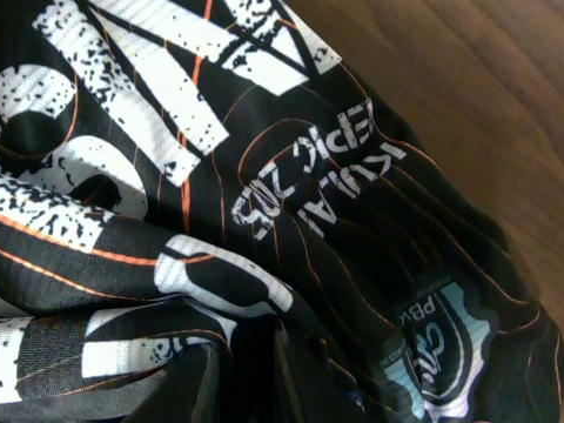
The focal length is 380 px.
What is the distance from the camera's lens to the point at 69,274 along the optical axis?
0.08m

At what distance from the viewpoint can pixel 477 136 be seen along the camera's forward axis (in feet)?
0.52

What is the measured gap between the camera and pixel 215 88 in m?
0.10

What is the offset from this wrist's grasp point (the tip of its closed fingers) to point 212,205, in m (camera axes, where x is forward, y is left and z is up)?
(0.006, 0.009, 0.036)

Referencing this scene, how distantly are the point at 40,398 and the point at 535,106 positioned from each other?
194mm

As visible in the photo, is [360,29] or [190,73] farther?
[360,29]

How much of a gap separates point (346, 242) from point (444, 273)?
2.9 centimetres

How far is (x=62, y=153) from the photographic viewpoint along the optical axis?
9.4 cm

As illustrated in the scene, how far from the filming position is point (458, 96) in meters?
0.15

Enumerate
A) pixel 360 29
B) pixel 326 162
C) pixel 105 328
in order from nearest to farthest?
pixel 105 328, pixel 326 162, pixel 360 29

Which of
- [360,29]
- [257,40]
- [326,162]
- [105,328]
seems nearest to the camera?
[105,328]

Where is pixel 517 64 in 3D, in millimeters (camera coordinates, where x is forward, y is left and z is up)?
(160, -93, 59)

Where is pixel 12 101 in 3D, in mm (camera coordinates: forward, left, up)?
(88, 67, 27)

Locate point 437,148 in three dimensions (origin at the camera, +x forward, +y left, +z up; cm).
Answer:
(15.4, -6.0, 2.4)

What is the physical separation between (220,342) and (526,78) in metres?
0.16

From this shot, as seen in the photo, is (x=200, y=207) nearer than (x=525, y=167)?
Yes

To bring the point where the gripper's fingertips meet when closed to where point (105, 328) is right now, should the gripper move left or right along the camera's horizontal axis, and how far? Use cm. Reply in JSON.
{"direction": "left", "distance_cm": 3.0}

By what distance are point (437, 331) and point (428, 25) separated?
0.11m

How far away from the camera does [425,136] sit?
0.15m

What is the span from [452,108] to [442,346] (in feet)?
0.30

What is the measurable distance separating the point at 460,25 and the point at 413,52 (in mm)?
22

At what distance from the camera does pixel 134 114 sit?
0.09 metres

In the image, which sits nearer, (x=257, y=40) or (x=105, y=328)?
(x=105, y=328)

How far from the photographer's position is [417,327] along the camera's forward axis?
0.12 metres

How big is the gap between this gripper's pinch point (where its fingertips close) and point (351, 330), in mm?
32

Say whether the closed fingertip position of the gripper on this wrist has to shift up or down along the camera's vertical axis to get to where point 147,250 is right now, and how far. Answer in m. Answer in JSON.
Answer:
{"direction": "up", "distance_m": 0.026}

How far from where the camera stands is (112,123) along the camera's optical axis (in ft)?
0.30
